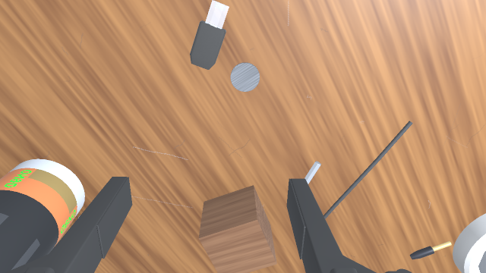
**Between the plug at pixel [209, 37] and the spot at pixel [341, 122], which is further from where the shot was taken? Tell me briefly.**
The spot at pixel [341, 122] sits farther back.

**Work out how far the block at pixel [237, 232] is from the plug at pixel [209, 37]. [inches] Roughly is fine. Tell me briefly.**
Best guess: 6 inches.

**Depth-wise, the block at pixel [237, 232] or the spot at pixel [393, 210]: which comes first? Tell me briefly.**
It looks like the block at pixel [237, 232] is nearer.

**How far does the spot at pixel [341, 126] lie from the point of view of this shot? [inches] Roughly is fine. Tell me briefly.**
I'd estimate 10 inches.

